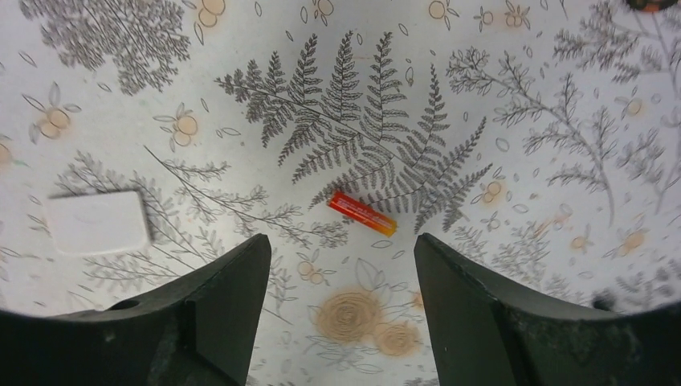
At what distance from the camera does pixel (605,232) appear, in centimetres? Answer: 23.2 centimetres
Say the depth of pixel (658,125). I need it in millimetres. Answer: 209 millimetres
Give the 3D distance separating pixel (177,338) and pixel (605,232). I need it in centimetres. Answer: 26.6 centimetres
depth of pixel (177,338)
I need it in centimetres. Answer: 6.7 centimetres
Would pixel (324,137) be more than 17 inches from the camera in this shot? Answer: no
